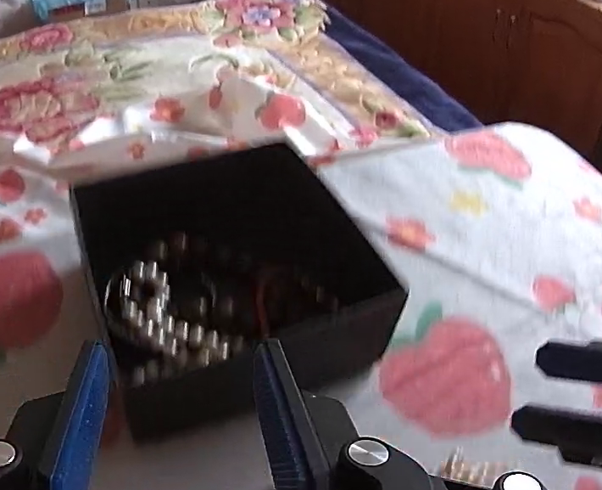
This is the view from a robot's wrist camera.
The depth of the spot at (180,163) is 10.7 inches.
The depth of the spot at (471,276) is 12.4 inches.
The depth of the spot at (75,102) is 37.0 inches.
